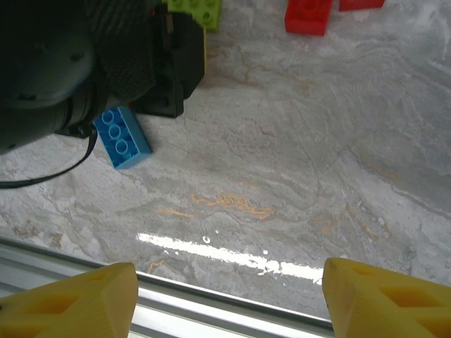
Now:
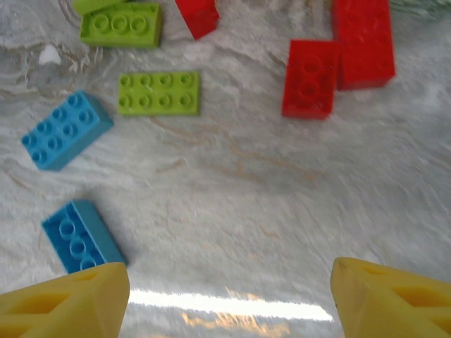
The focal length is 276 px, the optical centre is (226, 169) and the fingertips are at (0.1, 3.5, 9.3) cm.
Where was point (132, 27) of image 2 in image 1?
out of view
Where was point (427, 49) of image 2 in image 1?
out of view
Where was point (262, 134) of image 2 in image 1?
[269, 49]
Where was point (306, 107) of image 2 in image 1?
[306, 20]
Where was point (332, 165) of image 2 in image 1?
[325, 77]
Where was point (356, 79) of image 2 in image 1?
[356, 1]
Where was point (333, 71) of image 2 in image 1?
out of view
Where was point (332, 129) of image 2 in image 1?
[330, 45]
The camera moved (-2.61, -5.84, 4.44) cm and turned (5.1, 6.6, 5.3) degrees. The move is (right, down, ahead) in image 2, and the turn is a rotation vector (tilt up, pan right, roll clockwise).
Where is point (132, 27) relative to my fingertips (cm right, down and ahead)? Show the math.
Same point in image 1: out of view, so can't triangulate
Depth ≈ 21.2 cm
Right of the camera = (x - centre x) · depth / focal length = (132 - 226) · 21.2 / 276 = -7.2 cm
Down from the camera = (y - centre y) · depth / focal length = (27 - 169) · 21.2 / 276 = -10.9 cm
From the fingertips = (right, down, depth) - fingertips = (-7.2, -10.9, 21.2) - (0.1, 3.5, 9.3) = (-7.3, -14.4, 11.9) cm
Would the fingertips close on that exact spot? no
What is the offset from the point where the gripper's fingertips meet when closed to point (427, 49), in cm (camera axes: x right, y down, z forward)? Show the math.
Same point in image 1: out of view, so can't triangulate
Depth ≈ 18.8 cm
Right of the camera ≈ 13.9 cm
Down from the camera ≈ -8.3 cm
From the fingertips = (right, down, depth) - fingertips = (13.9, -8.3, 18.8) - (0.1, 3.5, 9.3) = (13.8, -11.8, 9.5) cm
Would the fingertips close on that exact spot? no
